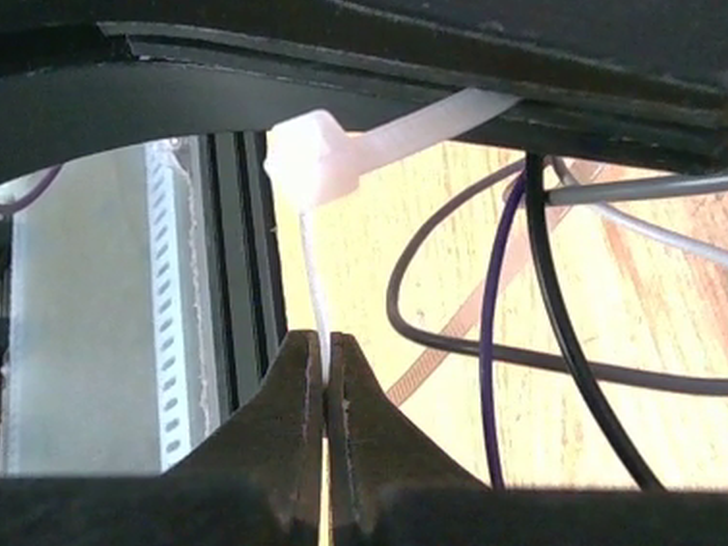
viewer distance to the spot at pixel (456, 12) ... 7.6 cm.
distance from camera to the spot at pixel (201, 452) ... 8.7 cm.
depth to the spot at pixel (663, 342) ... 17.5 cm.
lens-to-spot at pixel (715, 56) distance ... 6.9 cm.
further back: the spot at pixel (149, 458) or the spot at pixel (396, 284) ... The spot at pixel (149, 458).
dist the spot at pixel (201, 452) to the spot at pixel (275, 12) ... 5.0 cm.
